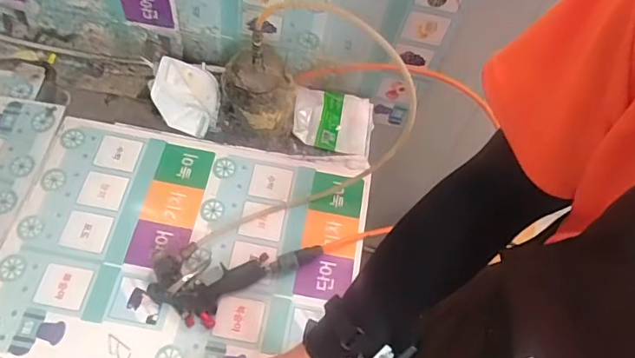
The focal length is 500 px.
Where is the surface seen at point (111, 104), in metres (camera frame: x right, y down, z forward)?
(-0.367, -0.132, 0.884)

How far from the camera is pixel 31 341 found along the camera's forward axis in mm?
685

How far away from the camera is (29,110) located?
847mm

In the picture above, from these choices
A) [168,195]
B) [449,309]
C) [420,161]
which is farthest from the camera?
[420,161]

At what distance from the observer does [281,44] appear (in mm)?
870

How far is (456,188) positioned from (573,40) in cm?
19.9

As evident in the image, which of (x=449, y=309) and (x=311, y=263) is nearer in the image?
(x=449, y=309)

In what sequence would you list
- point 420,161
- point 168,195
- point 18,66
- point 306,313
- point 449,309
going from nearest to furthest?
point 449,309 → point 306,313 → point 168,195 → point 18,66 → point 420,161

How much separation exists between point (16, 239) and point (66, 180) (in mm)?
114

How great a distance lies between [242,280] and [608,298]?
53.4 centimetres

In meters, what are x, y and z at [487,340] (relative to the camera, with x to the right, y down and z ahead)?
(0.159, 0.151, 0.465)

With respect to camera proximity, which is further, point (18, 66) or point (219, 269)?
point (18, 66)

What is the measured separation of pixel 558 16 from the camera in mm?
318

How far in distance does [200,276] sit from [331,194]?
252 millimetres

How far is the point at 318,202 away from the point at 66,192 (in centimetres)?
40.5

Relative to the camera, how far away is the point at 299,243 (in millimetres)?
780

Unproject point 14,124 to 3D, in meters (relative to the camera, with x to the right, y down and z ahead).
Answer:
(-0.512, -0.092, 0.837)

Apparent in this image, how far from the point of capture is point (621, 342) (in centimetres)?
30.1

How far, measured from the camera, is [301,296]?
748 mm

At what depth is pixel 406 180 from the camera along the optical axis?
3.818ft

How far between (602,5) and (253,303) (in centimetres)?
59.6

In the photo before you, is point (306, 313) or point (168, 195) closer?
point (306, 313)

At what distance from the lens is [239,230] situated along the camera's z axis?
79.1 centimetres
